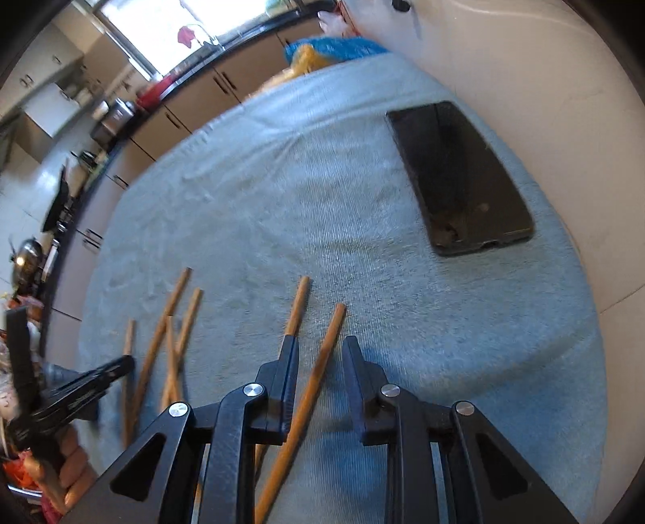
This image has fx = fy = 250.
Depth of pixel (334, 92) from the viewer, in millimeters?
Somewhere near 261 mm.
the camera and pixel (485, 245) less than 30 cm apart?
Yes.
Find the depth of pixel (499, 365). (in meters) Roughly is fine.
Looks like 0.10 m.
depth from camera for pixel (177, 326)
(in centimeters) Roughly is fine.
Pixel (177, 326) sits about 20 cm away.
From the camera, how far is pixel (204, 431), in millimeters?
The depth is 62 mm.
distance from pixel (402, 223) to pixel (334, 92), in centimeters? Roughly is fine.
Estimated: 24 cm.
